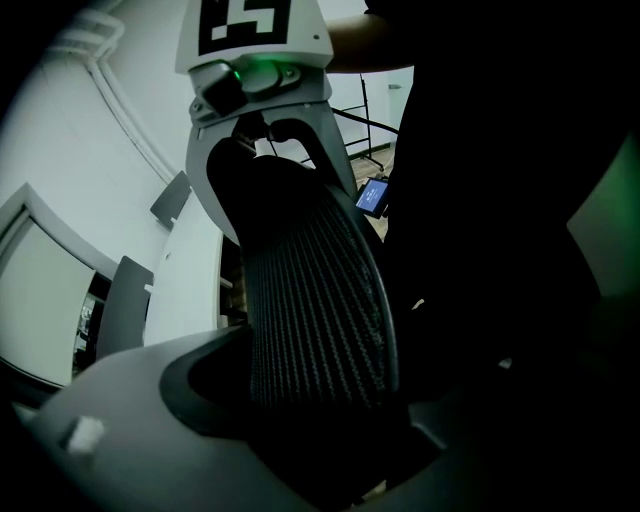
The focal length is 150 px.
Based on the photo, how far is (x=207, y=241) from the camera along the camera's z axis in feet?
2.354

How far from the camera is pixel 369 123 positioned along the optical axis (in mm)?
286

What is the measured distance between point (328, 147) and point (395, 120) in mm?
2946

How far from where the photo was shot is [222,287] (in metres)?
1.445

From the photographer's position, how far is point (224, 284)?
141.9cm

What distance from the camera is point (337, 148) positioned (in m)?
0.111

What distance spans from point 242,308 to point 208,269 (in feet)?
2.992

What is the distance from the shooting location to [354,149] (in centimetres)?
200.0

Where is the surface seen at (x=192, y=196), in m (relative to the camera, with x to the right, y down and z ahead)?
(-1.281, -0.575, 1.211)

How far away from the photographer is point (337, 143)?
0.357ft

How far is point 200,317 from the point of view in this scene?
0.484 meters

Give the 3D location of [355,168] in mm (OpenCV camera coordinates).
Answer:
(525, -1221, 1974)

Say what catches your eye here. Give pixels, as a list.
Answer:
- green lamp (237, 75)
- office chair (310, 299)
